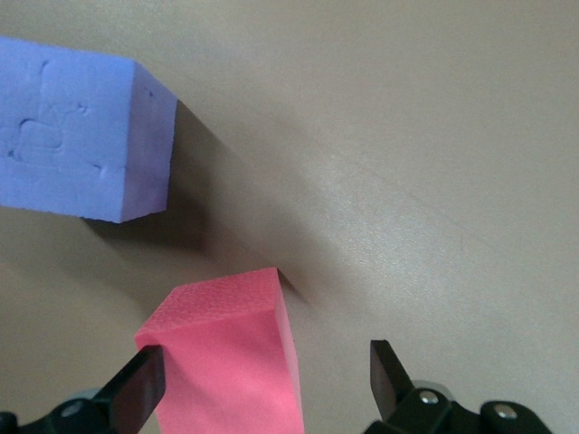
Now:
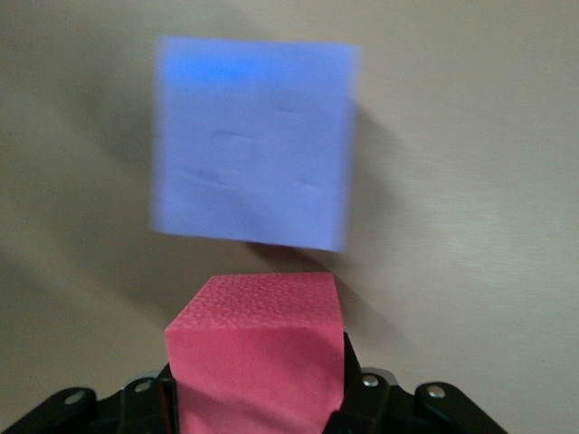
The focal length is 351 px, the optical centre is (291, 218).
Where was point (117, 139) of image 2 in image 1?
out of view
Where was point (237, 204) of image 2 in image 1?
[37, 180]
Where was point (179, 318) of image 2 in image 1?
moved
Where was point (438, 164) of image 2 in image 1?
[256, 163]
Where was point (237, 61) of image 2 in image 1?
[36, 60]
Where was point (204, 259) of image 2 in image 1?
[50, 237]
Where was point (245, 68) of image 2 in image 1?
[43, 67]
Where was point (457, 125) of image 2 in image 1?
[271, 133]
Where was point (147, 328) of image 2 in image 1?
out of view
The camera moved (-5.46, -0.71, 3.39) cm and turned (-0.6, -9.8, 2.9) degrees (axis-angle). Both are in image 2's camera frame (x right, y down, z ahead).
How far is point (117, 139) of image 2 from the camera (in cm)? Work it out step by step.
In image 1: out of view, so can't triangulate
Depth ≈ 17.4 cm
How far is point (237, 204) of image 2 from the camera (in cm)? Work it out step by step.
In image 1: (37, 180)
Lens distortion: small
Without the rotation = (37, 180) rotated by (0.6, 9.8, -2.9) degrees = (117, 190)
Parallax in x = 117 - 237 = -120 px
Pixels from centre = 117 - 291 = -174 px
Depth = (focal length × move right - pixels from centre × move ahead) / parallax = (351 × (-5.46) - (-174) × 3.39) / (-120) = (-1916.46 - (-589.86)) / (-120) = -1326.6 / (-120) = 11.1 cm
